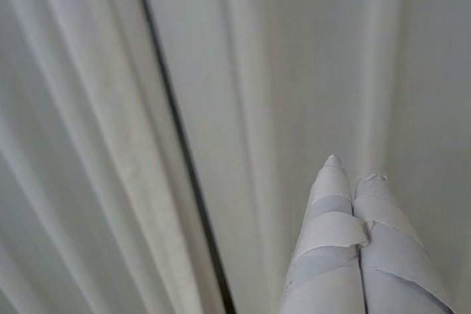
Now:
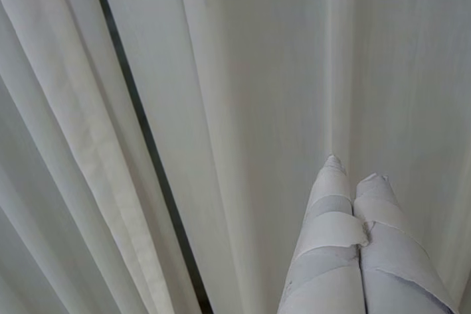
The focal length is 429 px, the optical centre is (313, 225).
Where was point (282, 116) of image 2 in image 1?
[317, 119]
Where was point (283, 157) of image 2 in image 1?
[316, 160]
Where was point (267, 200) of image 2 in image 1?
[298, 203]
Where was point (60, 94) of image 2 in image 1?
[102, 98]
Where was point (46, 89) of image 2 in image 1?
[89, 94]
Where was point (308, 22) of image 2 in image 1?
[348, 27]
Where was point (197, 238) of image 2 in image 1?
[225, 241]
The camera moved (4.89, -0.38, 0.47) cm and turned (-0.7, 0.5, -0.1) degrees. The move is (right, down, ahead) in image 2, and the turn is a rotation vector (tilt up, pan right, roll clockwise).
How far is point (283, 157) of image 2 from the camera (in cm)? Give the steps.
In image 1: (316, 160)
Lens distortion: small
Corrected for the turn = (316, 160) rotated by (0.7, -0.5, 0.1) degrees = (312, 155)
Parallax in x = 312 - 283 = 29 px
Pixels from centre = 312 - 313 = -1 px
Depth = (focal length · move right - pixels from centre · move ahead) / parallax = (429 · 4.89 - (-1) · 0.47) / 29 = (2097.81 - (-0.47)) / 29 = 2098.28 / 29 = 72.4 cm
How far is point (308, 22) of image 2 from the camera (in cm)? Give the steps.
In image 1: (348, 27)
Lens distortion: small
Corrected for the turn = (348, 27) rotated by (0.7, -0.5, 0.1) degrees = (345, 21)
Parallax in x = 345 - 308 = 37 px
Pixels from centre = 345 - 313 = 32 px
Depth = (focal length · move right - pixels from centre · move ahead) / parallax = (429 · 4.89 - 32 · 0.47) / 37 = (2097.81 - 15.04) / 37 = 2082.77 / 37 = 56.3 cm
